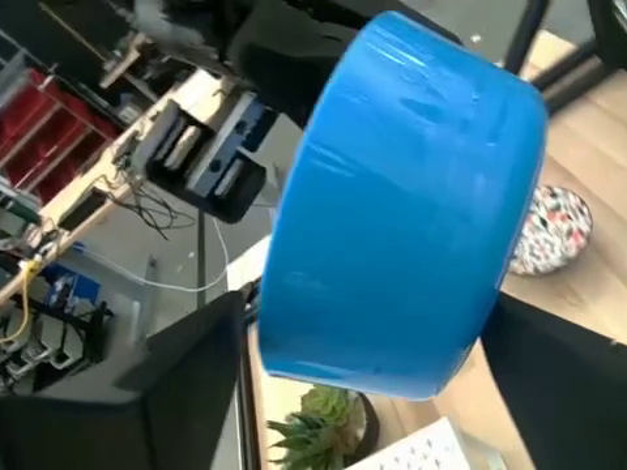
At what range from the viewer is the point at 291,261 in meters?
0.088

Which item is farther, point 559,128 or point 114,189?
point 114,189

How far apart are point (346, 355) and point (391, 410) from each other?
0.476 meters

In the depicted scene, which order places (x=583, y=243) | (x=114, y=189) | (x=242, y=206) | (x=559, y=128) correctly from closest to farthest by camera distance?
(x=242, y=206)
(x=583, y=243)
(x=559, y=128)
(x=114, y=189)

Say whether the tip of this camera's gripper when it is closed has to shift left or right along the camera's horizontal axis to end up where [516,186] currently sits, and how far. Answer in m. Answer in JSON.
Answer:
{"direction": "right", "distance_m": 0.027}

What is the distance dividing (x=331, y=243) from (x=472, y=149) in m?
0.034

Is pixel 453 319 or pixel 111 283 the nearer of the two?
pixel 453 319

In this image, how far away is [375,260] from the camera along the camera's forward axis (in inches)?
3.40

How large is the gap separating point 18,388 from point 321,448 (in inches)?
137.36

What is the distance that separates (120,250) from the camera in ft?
11.211

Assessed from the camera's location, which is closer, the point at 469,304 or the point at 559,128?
the point at 469,304

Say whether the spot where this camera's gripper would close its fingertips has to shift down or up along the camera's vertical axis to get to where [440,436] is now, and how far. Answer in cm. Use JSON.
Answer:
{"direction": "down", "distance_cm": 14.5}

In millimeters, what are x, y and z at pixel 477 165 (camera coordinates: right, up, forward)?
(33, 14, 84)

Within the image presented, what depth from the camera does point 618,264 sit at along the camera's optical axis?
0.452 metres

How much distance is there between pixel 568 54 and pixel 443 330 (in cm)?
71.8

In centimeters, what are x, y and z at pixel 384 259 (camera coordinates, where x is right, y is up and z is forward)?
(1.5, -0.5, 8.6)

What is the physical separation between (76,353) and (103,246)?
82.7cm

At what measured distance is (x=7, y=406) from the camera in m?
0.037

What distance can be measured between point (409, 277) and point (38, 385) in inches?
149.50

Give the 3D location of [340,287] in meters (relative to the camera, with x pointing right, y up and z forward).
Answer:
(0.006, -0.011, 0.089)

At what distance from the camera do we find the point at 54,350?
9.432ft

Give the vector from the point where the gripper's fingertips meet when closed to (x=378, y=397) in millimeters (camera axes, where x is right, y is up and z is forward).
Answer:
(70, -191, 435)

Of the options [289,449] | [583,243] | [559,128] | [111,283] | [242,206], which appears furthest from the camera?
[111,283]

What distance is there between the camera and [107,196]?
2098 mm

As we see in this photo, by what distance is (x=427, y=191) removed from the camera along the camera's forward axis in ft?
0.276

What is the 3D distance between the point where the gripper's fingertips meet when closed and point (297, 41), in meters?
0.103

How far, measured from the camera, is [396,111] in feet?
0.280
